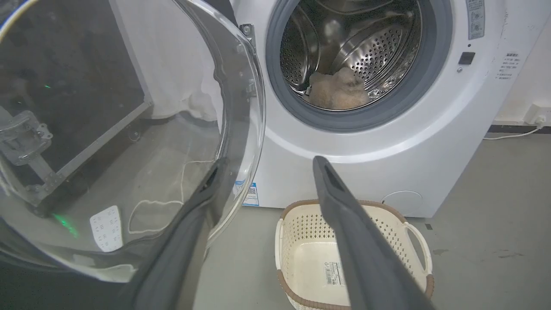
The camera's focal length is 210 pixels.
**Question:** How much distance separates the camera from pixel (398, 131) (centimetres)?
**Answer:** approx. 48.3cm

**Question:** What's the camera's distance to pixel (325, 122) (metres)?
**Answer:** approx. 0.502m

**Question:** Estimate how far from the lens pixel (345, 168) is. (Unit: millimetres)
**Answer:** approx. 549mm

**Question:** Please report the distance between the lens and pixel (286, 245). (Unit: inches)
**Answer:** approx. 21.4in

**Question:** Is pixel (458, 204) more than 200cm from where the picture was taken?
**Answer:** nope

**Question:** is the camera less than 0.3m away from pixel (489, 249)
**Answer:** nope

